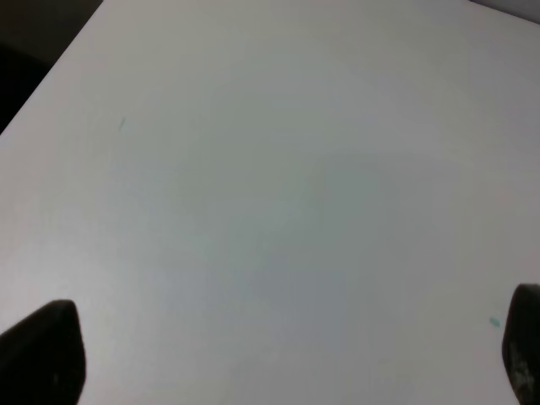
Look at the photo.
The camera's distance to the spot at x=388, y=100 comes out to 54.2 centimeters.
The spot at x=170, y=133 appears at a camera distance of 46.3 centimeters.
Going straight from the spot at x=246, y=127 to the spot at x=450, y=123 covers 21.7 centimeters.
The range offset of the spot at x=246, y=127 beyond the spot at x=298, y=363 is 12.4 centimeters.
